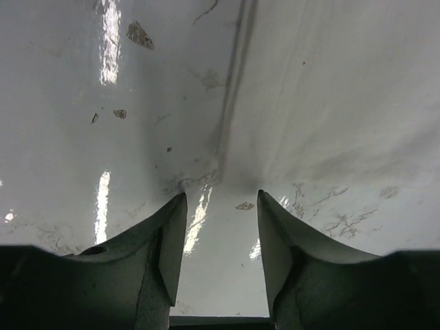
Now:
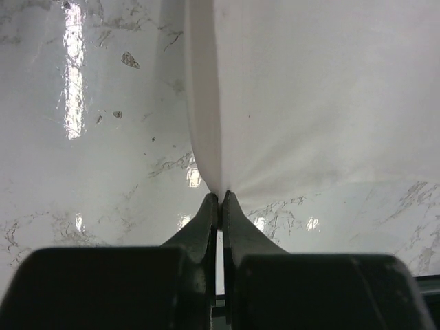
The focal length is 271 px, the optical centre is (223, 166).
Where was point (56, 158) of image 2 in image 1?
[39, 163]
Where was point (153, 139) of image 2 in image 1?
[169, 150]
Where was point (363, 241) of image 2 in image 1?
hidden
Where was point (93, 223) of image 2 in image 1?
[89, 239]
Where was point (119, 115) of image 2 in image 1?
[123, 115]
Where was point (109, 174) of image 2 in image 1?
[109, 187]
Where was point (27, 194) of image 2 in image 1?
[4, 202]
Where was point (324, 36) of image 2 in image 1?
out of view
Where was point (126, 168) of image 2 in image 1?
[131, 182]
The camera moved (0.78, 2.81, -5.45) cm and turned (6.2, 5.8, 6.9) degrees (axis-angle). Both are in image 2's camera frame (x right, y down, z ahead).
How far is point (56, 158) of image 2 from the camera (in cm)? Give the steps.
In image 1: (39, 163)
Lens distortion: small
Without the rotation = (39, 163) rotated by (-6.2, -5.8, -6.9) degrees = (-3, 219)
Disparity in y = 219 - 158 = 61 px
Pixels from centre = 219 - 166 = 53 px
Depth = (focal length * move down - pixels from centre * move ahead) / disparity = (271 * 2.81 - 53 * (-5.45)) / 61 = (761.51 - (-288.85)) / 61 = 1050.36 / 61 = 17.2 cm
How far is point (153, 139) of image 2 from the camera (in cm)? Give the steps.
In image 1: (169, 150)
Lens distortion: small
Without the rotation = (169, 150) rotated by (-6.2, -5.8, -6.9) degrees = (140, 188)
Disparity in y = 188 - 139 = 49 px
Pixels from centre = 188 - 166 = 22 px
Depth = (focal length * move down - pixels from centre * move ahead) / disparity = (271 * 2.81 - 22 * (-5.45)) / 49 = (761.51 - (-119.9)) / 49 = 881.41 / 49 = 18.0 cm
